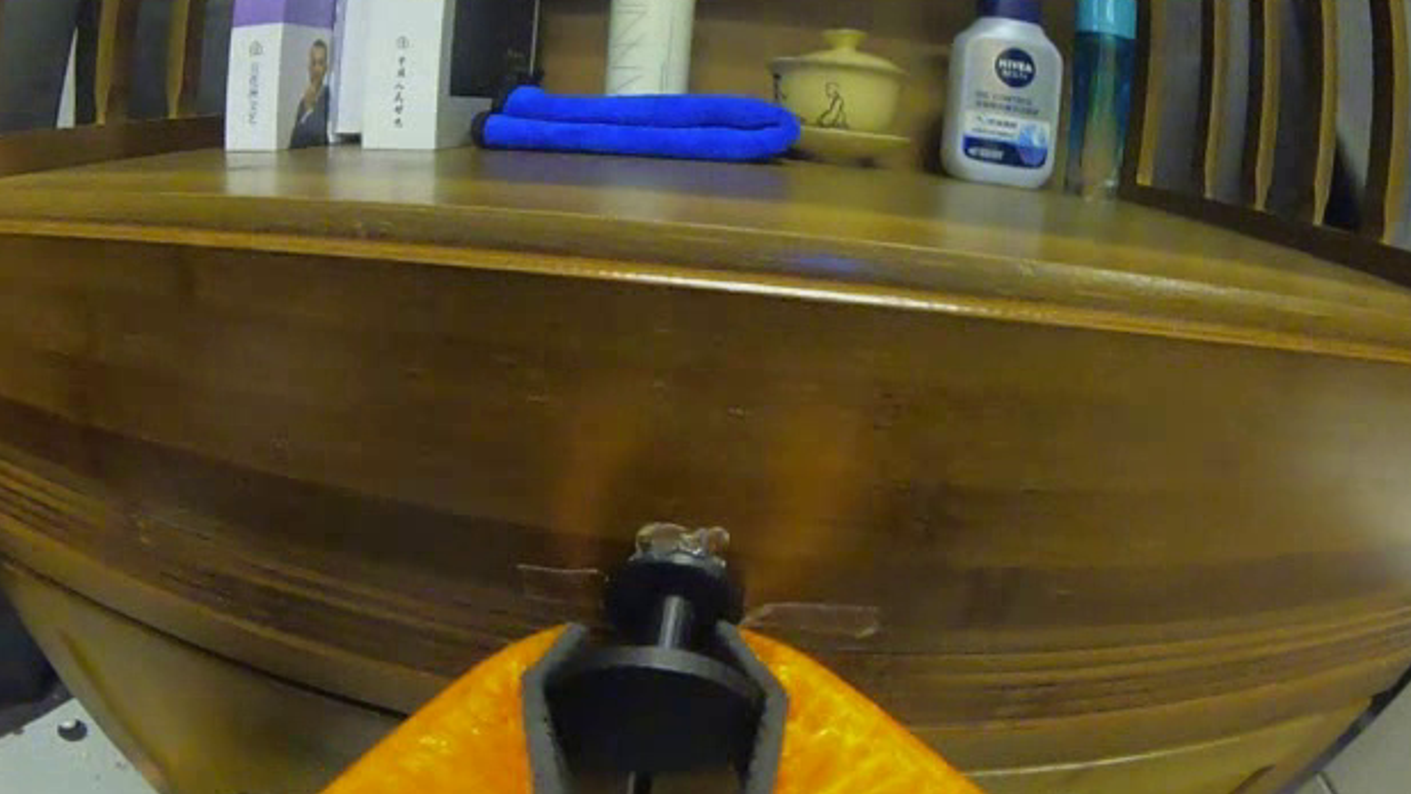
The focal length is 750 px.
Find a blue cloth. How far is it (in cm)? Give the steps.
Location: (668, 126)
Endpoints: (488, 115), (796, 132)
Apparent size = sqrt((796 - 488)**2 + (132 - 115)**2) = 308 px
Actual size ~ 13.4 cm
Depth = focal length * actual size / apparent size = 750 * 13.4 / 308 = 32.6 cm
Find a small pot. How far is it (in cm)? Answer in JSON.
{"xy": [831, 81], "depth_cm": 35.7}
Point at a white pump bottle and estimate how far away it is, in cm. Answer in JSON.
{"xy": [648, 30], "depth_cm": 34.7}
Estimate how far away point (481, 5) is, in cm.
31.4
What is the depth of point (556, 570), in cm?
14.8
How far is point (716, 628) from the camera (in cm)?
13.2
